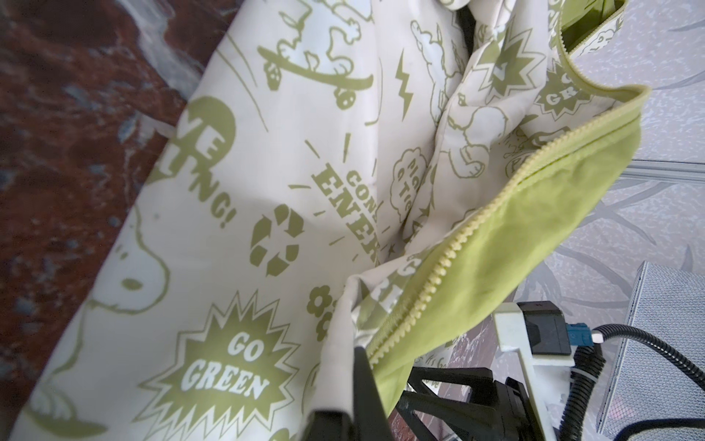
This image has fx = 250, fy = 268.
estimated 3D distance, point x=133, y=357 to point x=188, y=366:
1.7cm
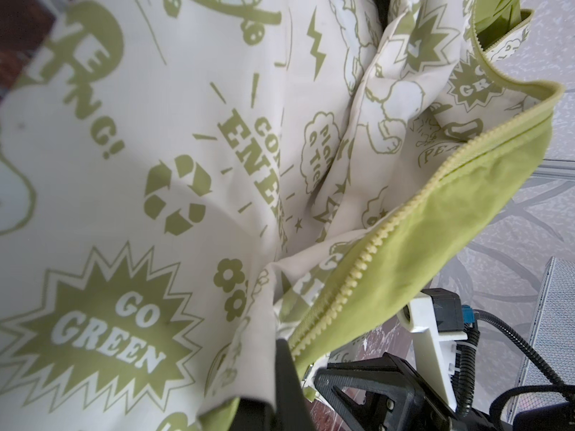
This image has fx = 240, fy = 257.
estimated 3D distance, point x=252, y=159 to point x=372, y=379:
22.0cm
